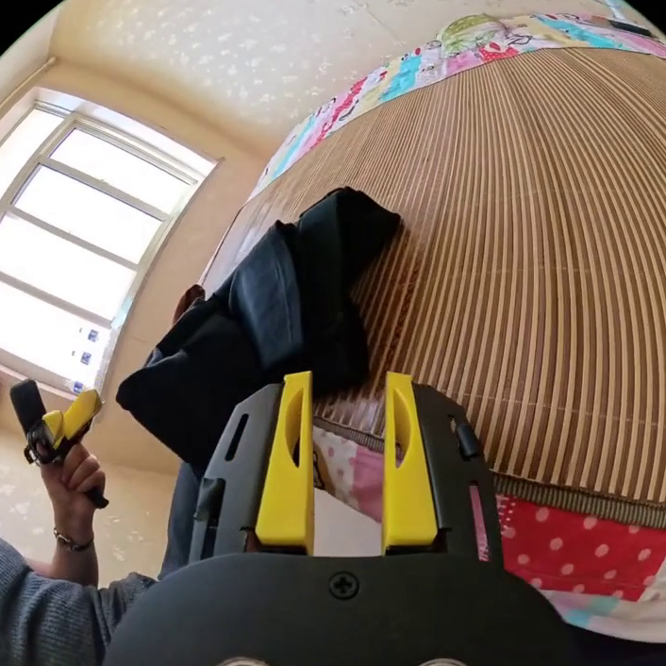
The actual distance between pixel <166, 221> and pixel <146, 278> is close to 1.5 feet.
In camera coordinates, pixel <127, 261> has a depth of 4.6 feet.
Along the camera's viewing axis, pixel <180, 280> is 4.8 feet out.
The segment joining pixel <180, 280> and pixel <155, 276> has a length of 0.5 feet.
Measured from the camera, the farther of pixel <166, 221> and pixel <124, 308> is pixel <166, 221>.
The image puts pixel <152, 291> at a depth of 4.5 feet.
